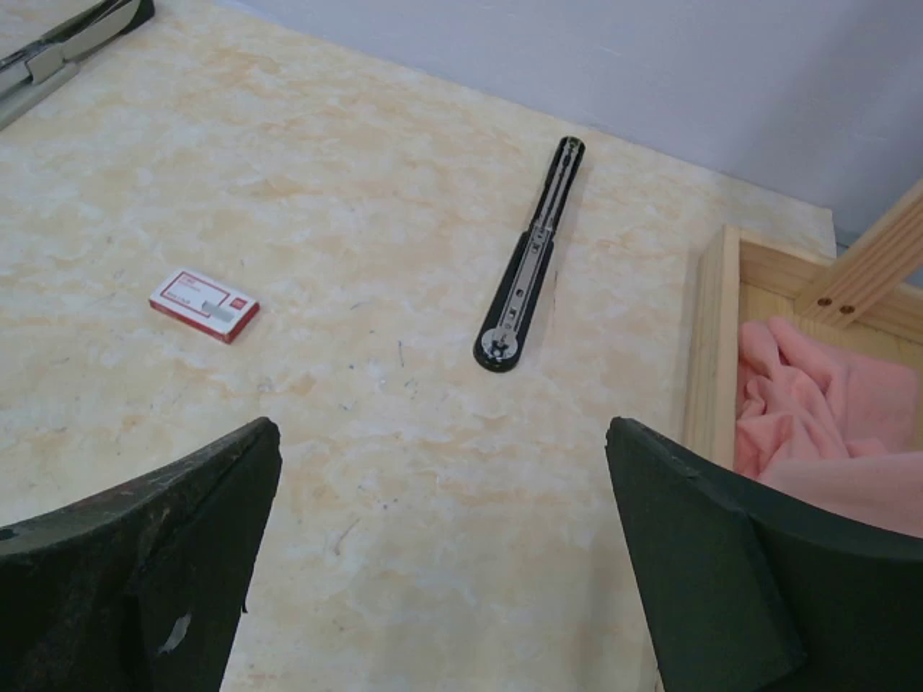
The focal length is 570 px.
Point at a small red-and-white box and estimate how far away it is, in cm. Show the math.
Position in the image: (199, 302)
Opposite edges: (162, 284), (247, 324)
Span in the image = √((247 - 162)² + (324 - 284)²) = 94 px
Physical span ≈ 7.1 cm
Distance from the camera = focal length · physical span / span in the image = 570 · 7.1 / 94 = 43.1 cm
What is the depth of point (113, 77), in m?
0.56
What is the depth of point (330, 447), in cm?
38.3
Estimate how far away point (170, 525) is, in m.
0.09
